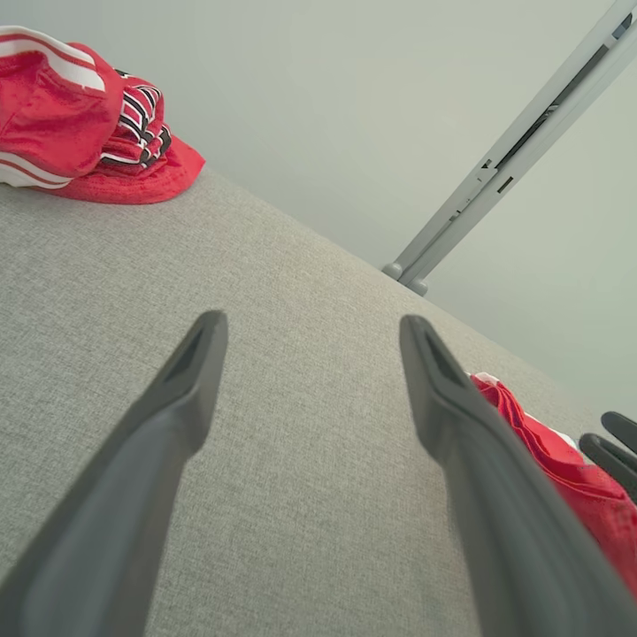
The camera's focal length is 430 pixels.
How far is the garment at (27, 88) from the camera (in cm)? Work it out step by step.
Real span ≈ 8.9 cm
Opposite edges: (14, 185), (36, 32)
Span in pixels = √((36 − 14)² + (185 − 32)²) = 155 px
Depth = focal length × real span / span in pixels = 430 × 8.9 / 155 = 24.7 cm
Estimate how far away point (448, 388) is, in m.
0.082
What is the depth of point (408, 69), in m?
0.704
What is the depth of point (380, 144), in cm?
77.5
